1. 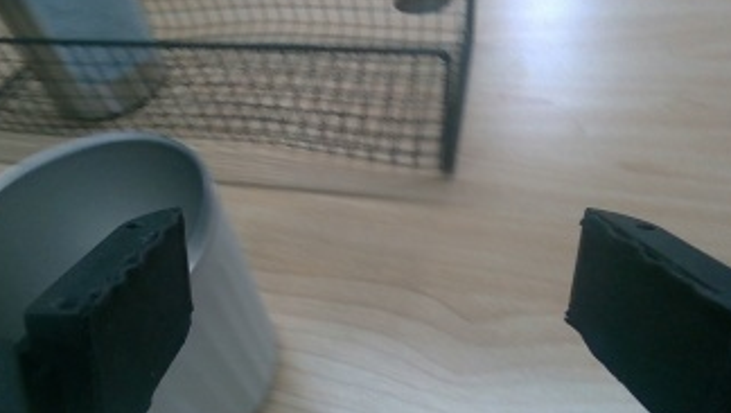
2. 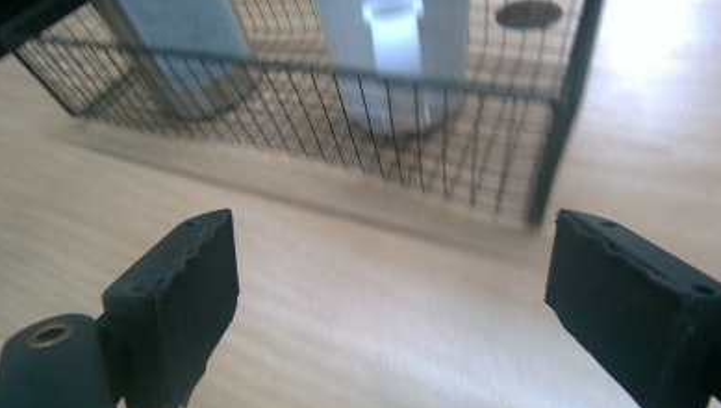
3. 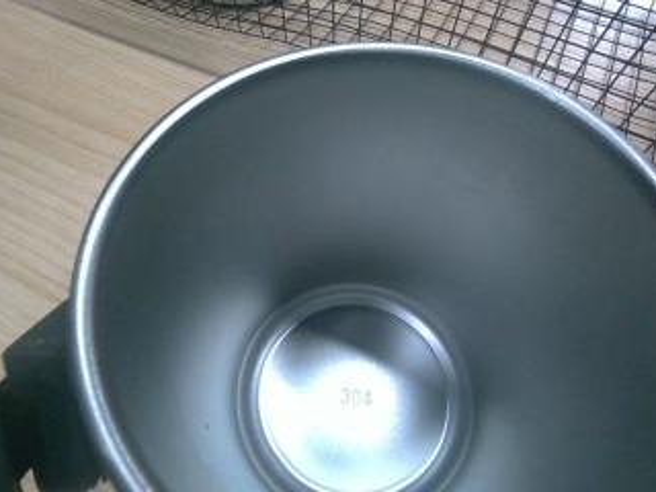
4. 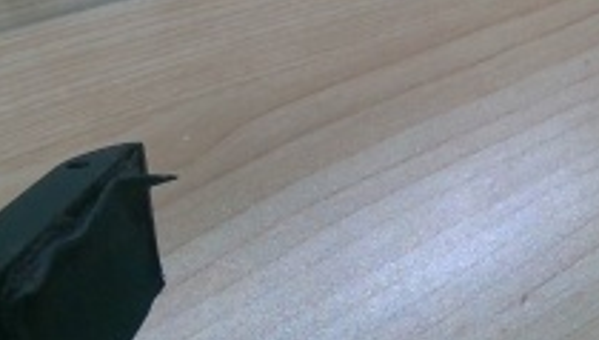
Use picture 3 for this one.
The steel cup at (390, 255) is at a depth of 119 mm.
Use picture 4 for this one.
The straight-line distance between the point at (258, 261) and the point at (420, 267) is 39 mm.
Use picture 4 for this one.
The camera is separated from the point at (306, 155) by 164 mm.
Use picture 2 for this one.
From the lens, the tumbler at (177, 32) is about 256 mm away.
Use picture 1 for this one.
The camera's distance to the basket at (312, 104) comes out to 336 mm.
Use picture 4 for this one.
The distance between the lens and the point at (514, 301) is 143 mm.
